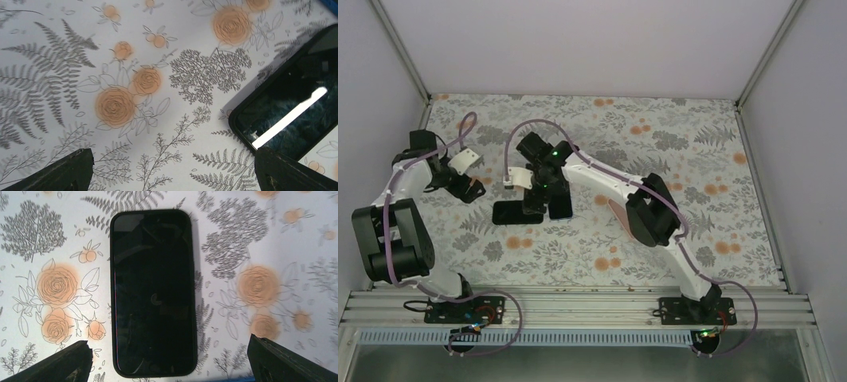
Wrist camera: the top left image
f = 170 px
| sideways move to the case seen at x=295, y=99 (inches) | 4.8 right |
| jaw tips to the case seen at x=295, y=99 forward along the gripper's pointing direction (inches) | 3.2 |
